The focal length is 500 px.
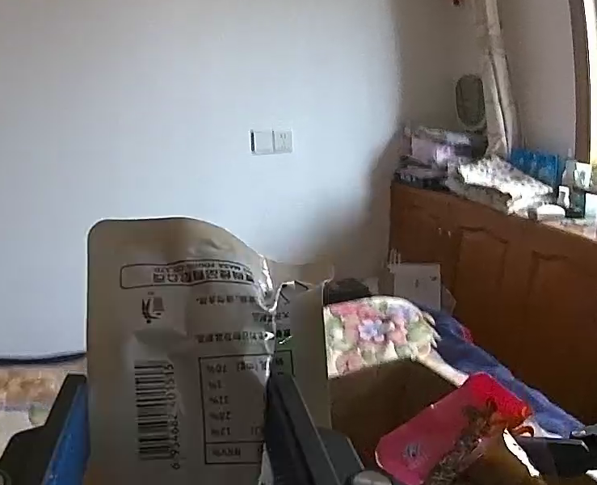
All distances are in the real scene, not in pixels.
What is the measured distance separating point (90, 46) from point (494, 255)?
160.7 cm

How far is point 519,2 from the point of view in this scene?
1777 millimetres

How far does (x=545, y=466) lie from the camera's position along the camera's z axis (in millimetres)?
193

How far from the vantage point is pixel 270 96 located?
6.166ft

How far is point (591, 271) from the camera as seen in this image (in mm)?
1334

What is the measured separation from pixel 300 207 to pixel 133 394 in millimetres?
1955

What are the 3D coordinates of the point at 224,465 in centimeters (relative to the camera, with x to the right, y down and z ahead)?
(-1.4, 4.9, 10.1)

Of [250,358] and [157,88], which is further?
[157,88]

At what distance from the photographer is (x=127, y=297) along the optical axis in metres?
0.112

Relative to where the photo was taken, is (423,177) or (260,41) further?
(423,177)

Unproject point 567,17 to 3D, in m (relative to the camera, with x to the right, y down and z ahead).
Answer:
(1.102, -0.855, 1.600)

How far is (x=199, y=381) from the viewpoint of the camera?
0.104m

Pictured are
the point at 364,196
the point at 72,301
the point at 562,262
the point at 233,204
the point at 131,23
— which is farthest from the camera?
the point at 364,196

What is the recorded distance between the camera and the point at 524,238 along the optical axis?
1.580 metres

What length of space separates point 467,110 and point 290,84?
2.920 feet

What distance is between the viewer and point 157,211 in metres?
1.793

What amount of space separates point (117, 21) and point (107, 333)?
175.5 cm

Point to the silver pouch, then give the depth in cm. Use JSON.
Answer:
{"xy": [203, 451], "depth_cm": 10.1}
